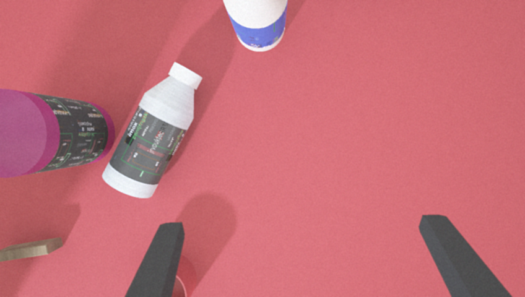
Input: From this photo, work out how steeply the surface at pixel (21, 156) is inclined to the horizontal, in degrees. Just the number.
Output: 56
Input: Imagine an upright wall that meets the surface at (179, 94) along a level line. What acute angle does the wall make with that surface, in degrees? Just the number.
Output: 53
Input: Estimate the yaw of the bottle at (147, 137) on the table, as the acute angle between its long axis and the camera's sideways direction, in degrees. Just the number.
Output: 61
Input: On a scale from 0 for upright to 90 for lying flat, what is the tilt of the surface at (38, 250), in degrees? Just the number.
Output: 90
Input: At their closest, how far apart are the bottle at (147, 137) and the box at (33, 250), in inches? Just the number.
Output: 3.9
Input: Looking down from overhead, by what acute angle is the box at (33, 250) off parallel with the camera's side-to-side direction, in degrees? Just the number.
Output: 10
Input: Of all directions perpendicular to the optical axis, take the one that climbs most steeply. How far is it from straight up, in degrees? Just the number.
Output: 86
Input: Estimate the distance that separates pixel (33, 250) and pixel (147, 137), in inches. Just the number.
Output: 7.0
